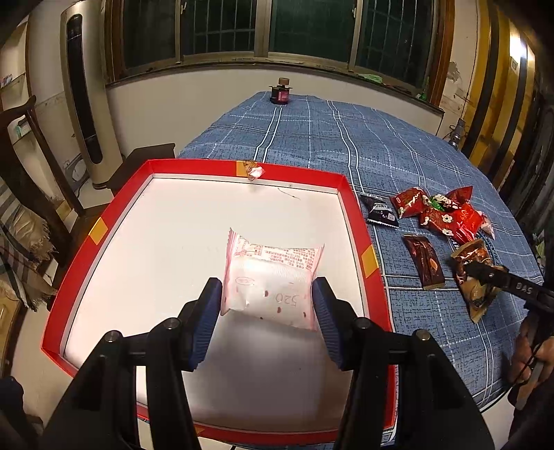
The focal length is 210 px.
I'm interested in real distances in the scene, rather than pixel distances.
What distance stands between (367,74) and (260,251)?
157.3 centimetres

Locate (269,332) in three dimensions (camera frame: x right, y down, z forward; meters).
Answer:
(0.002, 0.076, 0.142)

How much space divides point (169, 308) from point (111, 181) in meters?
0.91

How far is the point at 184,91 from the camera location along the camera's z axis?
1.28 m

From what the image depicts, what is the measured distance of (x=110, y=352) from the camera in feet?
0.17

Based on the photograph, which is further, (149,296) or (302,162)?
(302,162)

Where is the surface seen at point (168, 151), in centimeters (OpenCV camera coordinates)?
(-49.3, -37.8, 94.0)

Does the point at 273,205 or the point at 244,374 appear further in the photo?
the point at 273,205

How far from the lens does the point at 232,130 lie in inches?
15.60

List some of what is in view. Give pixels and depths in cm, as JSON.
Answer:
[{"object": "small jar", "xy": [280, 93], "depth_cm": 58.3}, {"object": "red-rimmed box", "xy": [353, 204], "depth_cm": 21.6}, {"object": "black packet", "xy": [379, 213], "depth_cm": 23.5}, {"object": "pink-and-white snack packet", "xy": [272, 277], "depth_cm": 12.9}, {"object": "dark red bar", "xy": [424, 261], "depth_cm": 19.7}]

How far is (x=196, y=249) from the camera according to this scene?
0.19 metres

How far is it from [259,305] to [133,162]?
1.05m

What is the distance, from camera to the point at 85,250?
0.485 ft

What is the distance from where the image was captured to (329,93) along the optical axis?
118.1 cm

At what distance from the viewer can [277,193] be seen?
25.6cm

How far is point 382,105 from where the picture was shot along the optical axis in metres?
1.15

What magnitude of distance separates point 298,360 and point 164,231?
0.565 feet

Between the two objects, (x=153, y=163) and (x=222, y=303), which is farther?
(x=153, y=163)
